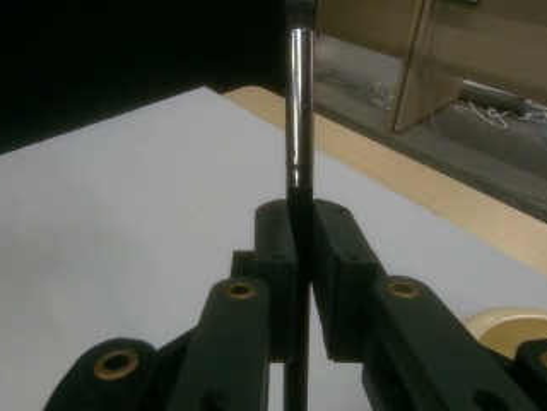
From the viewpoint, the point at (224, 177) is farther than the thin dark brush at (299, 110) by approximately 31.3 centimetres.
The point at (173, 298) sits 28.4 centimetres from the camera.
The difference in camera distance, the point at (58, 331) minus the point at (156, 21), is -59.7 centimetres.
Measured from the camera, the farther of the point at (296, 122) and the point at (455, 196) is the point at (455, 196).
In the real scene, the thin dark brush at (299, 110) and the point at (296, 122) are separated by 0.3 centimetres, point to point.
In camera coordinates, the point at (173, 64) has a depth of 92.8 centimetres.
